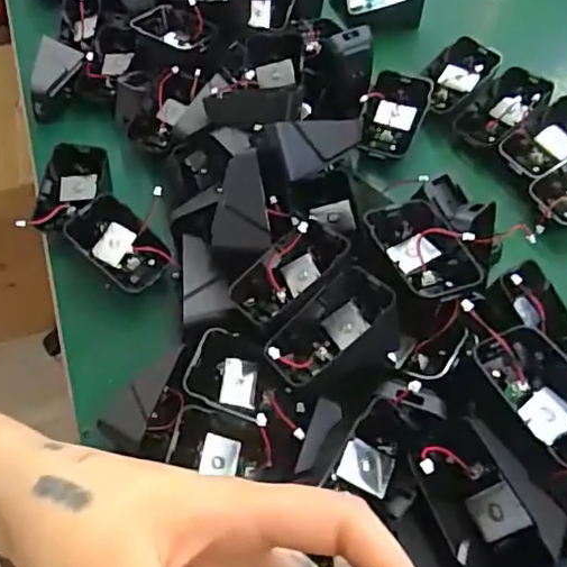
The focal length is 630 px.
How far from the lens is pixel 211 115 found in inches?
17.86

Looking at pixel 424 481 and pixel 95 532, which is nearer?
pixel 95 532

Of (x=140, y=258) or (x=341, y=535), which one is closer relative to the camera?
(x=341, y=535)

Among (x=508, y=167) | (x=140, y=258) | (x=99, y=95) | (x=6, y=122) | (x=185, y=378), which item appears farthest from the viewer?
(x=6, y=122)

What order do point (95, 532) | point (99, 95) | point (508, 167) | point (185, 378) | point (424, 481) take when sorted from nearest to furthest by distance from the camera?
1. point (95, 532)
2. point (424, 481)
3. point (185, 378)
4. point (508, 167)
5. point (99, 95)

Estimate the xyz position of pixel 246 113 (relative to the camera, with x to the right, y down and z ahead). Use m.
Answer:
(-0.027, -0.122, 0.447)

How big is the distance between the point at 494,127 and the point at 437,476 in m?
0.304

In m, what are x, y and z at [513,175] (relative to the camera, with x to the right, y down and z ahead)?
(0.174, -0.082, 0.487)

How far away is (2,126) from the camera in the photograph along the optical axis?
101.0 cm

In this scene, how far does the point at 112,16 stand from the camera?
20.66 inches

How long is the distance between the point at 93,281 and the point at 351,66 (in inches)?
9.78

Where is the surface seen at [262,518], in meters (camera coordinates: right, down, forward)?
(-0.007, 0.075, 0.206)

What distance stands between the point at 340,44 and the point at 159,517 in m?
0.374

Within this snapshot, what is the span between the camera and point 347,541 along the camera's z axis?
19.9 centimetres

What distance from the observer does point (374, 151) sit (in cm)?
47.0

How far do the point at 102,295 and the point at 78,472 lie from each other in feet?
0.793

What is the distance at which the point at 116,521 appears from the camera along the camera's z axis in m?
0.199

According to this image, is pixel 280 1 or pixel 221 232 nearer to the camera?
pixel 221 232

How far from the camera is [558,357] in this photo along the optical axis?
33.1 cm

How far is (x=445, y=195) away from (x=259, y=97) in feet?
0.484

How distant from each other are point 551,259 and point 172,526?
350mm

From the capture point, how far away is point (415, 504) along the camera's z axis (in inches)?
12.16

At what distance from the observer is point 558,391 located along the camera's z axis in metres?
0.326
